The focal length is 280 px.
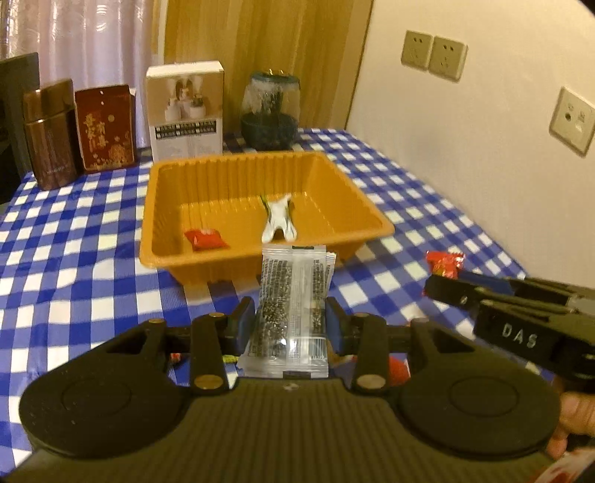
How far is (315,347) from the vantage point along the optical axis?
0.134 metres

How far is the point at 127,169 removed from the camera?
460mm

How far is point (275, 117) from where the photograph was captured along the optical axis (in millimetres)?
527

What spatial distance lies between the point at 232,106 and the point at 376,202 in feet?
1.281

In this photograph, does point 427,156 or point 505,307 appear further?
point 427,156

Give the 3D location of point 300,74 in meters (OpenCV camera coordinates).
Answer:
(0.026, -0.398, 0.608)

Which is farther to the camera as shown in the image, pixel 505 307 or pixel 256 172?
pixel 256 172

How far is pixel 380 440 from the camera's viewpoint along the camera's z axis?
0.133 ft

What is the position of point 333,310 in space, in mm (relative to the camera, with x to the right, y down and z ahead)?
(19, 34, 120)

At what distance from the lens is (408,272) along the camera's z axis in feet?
1.146

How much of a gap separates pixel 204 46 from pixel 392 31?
0.454m

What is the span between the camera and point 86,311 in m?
0.230

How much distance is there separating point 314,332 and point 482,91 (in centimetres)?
55.0

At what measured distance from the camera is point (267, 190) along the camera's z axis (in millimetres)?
440

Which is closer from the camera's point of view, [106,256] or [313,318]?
[313,318]

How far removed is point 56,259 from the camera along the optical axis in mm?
268

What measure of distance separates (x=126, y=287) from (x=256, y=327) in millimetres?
209
